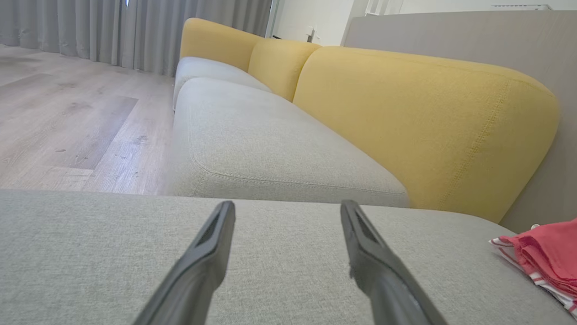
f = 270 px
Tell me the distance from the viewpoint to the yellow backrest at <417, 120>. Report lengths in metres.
Depth: 0.756 metres.
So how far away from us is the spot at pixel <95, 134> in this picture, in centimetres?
It's roughly 124.8 centimetres from the lens.
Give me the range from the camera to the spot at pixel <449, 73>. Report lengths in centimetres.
About 72.0 centimetres from the camera.
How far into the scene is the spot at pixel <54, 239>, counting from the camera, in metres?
Its depth is about 0.192 metres.
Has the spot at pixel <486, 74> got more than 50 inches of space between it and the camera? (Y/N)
N
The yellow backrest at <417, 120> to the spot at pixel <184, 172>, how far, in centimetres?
About 62.1 centimetres.
